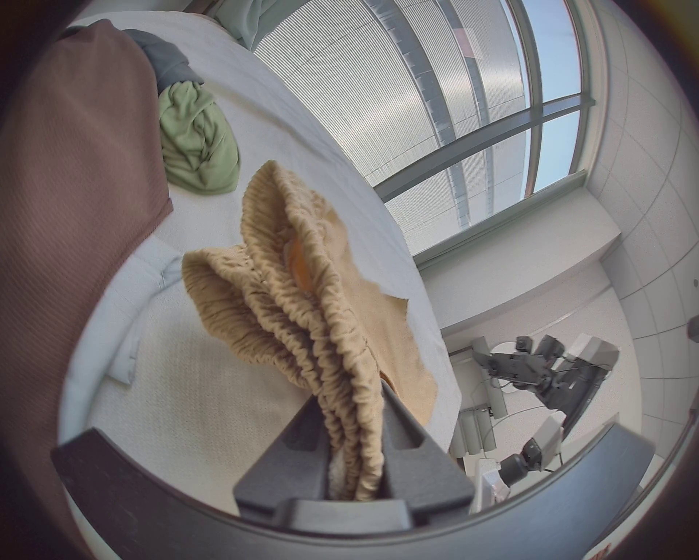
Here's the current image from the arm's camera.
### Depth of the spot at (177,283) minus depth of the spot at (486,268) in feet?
-5.4

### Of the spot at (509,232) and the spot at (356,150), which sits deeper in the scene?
spot at (509,232)

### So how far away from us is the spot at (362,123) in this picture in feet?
3.1

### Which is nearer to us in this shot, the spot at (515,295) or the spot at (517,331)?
spot at (515,295)

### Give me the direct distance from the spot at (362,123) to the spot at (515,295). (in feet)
6.8

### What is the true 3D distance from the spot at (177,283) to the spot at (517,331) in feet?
9.9

